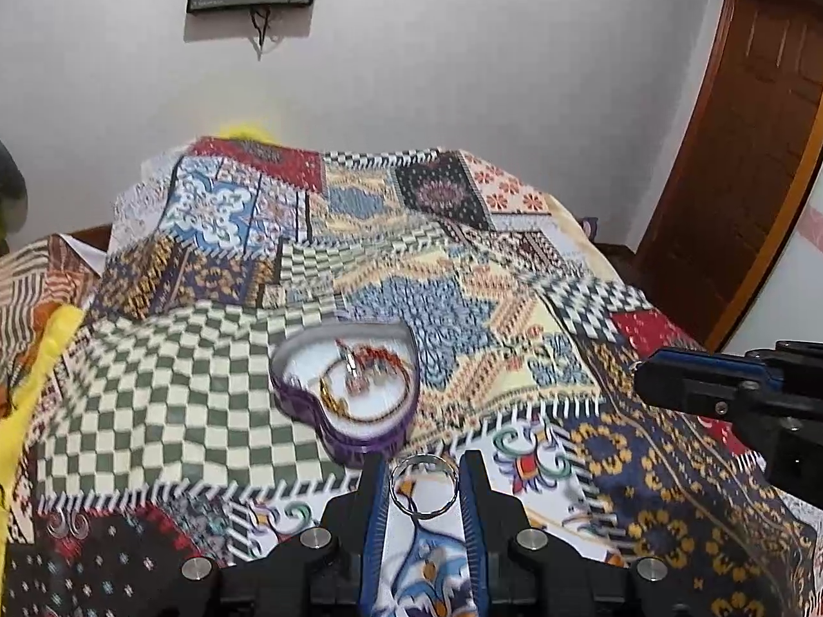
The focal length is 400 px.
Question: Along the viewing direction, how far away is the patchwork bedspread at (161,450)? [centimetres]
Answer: 20.3 cm

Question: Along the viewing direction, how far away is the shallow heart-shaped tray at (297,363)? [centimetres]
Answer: 25.8 cm

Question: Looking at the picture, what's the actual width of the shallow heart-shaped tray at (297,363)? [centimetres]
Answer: 9.2 cm

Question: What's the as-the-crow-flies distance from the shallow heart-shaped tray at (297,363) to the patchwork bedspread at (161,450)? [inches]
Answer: 4.3 in

